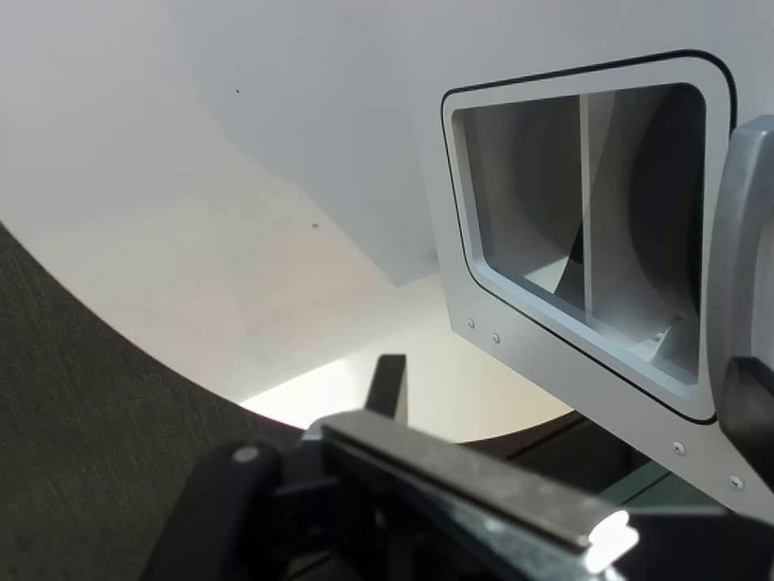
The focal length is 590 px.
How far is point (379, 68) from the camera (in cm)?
44.9
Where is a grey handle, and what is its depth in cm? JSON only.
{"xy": [755, 186], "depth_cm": 19.4}
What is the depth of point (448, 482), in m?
0.090
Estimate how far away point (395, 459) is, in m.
0.098
